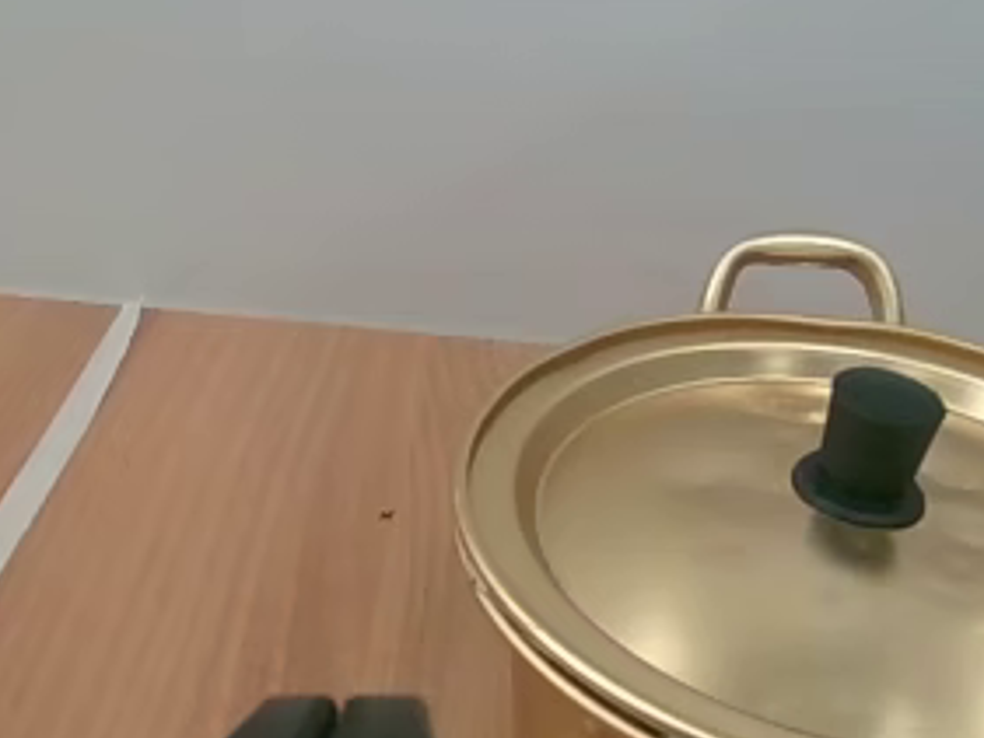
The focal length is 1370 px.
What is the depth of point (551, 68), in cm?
44.7
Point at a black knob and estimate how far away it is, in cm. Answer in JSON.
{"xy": [870, 445], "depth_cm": 26.8}
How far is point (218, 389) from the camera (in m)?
0.453
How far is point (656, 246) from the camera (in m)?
0.476
